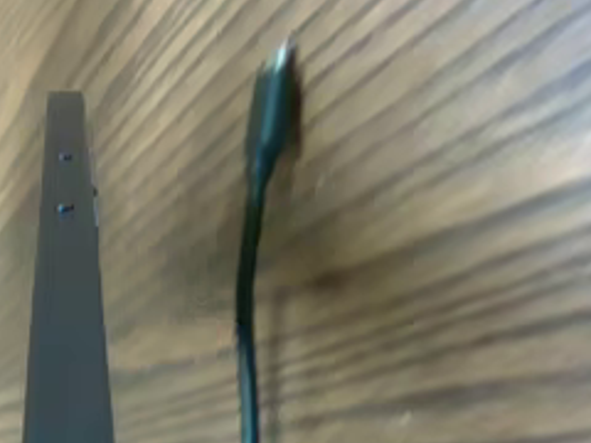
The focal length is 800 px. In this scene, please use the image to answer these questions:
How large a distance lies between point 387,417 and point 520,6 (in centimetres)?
8.4

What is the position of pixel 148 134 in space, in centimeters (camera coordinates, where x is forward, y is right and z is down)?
(24.1, -4.4, -2.6)

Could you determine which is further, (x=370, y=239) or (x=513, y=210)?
(x=370, y=239)

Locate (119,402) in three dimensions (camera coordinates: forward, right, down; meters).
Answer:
(0.247, -0.055, 0.058)

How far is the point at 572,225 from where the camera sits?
6.09 inches

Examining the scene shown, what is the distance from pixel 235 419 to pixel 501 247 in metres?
0.084

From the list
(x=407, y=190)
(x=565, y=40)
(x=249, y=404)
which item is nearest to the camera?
(x=565, y=40)

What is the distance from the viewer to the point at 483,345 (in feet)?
0.540

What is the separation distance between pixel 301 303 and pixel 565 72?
74 mm

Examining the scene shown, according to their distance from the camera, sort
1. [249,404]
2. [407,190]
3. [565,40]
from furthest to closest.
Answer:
[249,404], [407,190], [565,40]

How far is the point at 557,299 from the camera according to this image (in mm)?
155

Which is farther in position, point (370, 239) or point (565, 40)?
point (370, 239)

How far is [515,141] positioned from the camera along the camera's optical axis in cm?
16.3

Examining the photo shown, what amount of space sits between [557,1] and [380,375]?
79mm

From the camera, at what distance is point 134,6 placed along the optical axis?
248 millimetres

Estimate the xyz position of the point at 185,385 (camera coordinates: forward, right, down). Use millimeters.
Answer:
(224, -31, 46)

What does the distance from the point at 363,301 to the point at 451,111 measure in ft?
0.142

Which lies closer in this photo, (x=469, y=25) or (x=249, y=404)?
(x=469, y=25)

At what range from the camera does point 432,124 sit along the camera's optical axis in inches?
6.89

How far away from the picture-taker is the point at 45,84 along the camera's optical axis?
286 millimetres

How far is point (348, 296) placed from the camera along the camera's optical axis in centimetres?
18.7

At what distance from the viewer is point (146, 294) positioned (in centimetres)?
23.9

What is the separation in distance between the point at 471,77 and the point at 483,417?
6.5 cm
